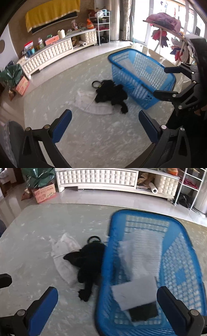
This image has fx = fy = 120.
Judging from the image, how far is the spot at (142,195) from the white textured sheet at (142,255)? [cm]

about 146.6 cm

Judging from the image, how far is the spot at (52,280) from the spot at (22,278)? [cm]

about 11.2 cm

Judging from the image, how far is the spot at (36,260) from the spot at (117,217)? [cm]

about 28.4 cm

Judging from the image, how far is the spot at (191,298) from the spot at (92,285)? [cm]

about 21.2 cm

Check whether the distance from the camera to the spot at (117,217) exceeds 12 cm. Yes or no?

yes

Where along the depth axis is the spot at (191,298), counting from the camera? [cm]

about 15.9 cm

